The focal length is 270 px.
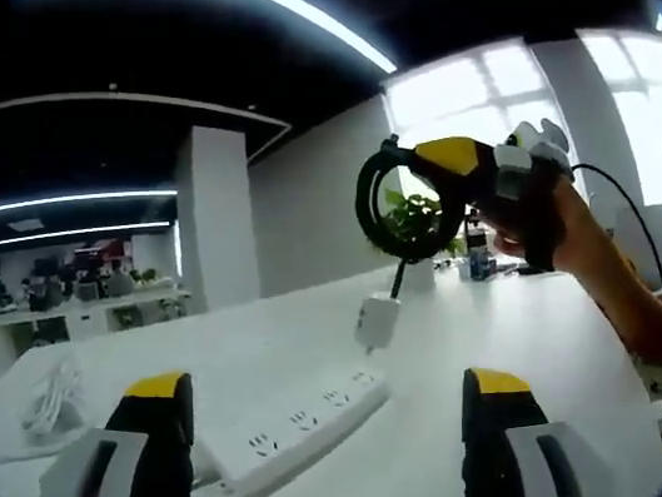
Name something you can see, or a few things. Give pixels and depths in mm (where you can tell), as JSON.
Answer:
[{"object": "potted plant", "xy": [416, 219], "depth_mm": 938}, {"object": "white desk", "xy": [610, 403]}, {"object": "white power strip", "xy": [290, 432], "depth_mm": 181}, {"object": "white charger", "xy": [378, 321], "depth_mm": 252}]

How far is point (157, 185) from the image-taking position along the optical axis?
12.616 feet

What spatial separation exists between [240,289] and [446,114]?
2.90 meters

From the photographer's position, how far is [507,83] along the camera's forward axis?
1.62 meters

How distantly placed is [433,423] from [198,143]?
3281mm

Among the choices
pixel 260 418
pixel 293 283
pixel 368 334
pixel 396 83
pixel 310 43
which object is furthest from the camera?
pixel 293 283

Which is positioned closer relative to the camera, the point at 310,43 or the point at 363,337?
the point at 363,337

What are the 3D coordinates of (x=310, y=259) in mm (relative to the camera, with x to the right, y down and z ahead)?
(-249, 141, 3303)

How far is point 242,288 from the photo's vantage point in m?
2.99

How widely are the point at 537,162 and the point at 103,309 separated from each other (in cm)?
252.4

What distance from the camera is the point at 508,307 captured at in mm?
465

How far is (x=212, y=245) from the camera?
9.041 ft

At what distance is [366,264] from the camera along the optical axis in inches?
110.62

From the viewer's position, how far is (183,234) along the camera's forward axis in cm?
286.9

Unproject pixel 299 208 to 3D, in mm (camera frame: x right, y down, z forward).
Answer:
(-399, -513, 3356)

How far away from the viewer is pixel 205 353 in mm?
470

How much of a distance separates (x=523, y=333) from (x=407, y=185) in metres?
2.26

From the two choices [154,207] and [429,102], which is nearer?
[429,102]
